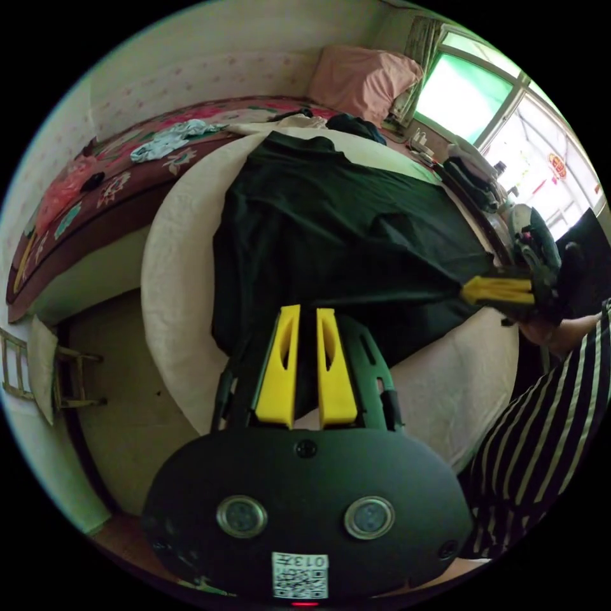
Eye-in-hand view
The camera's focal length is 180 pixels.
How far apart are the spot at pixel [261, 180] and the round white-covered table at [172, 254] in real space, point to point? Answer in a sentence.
Between the spot at pixel [261, 180] and the round white-covered table at [172, 254], the distance is 0.196 metres.
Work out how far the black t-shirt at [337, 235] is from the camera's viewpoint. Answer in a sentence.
The black t-shirt at [337, 235] has a depth from the camera of 0.244 metres.
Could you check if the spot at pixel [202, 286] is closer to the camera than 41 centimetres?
Yes.
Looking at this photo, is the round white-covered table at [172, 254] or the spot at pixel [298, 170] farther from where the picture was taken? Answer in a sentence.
From the camera's viewpoint, the farther of the round white-covered table at [172, 254] and the spot at pixel [298, 170] is the spot at pixel [298, 170].
